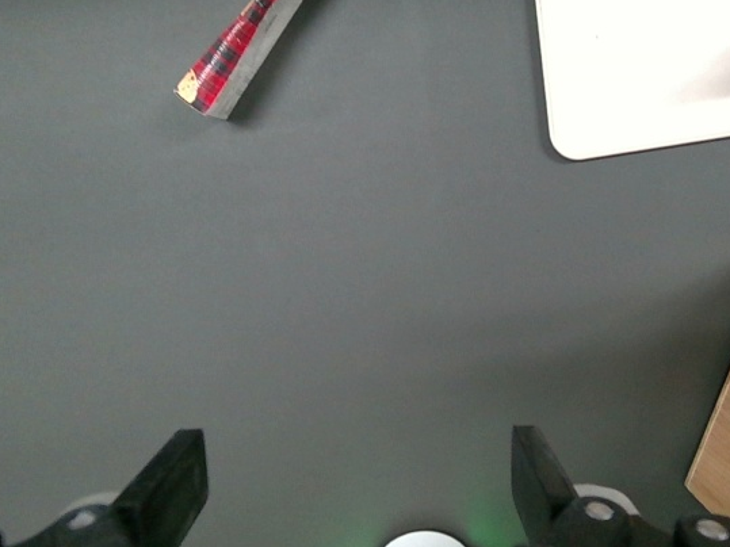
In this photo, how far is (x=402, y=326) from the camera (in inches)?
25.81

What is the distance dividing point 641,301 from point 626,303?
1.8cm

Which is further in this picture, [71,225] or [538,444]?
[71,225]

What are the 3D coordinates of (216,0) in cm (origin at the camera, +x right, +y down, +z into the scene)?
(-17.1, -31.5, 60.5)

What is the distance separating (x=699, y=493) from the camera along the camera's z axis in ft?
2.065

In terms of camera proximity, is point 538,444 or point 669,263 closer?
point 538,444

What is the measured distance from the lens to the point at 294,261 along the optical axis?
64.9 cm

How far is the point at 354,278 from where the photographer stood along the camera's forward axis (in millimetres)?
648

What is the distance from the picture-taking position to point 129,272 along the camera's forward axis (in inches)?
26.21

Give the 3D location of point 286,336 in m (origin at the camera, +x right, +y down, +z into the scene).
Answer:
(-0.098, 0.079, 0.668)

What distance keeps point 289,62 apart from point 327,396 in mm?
409

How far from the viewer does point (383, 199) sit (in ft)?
2.064

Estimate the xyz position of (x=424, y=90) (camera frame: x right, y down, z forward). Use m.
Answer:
(0.070, -0.214, 0.605)

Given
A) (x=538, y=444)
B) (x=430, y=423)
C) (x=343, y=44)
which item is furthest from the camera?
(x=430, y=423)

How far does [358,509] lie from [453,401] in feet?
0.649

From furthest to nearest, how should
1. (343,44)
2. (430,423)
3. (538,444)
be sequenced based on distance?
(430,423)
(343,44)
(538,444)

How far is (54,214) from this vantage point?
2.156 ft

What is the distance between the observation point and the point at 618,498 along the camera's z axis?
2.221ft

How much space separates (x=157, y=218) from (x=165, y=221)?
1.0cm

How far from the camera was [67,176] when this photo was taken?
647 millimetres

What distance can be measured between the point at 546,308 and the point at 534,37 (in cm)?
32.0

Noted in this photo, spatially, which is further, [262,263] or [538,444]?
[262,263]

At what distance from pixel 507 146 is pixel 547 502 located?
548 millimetres
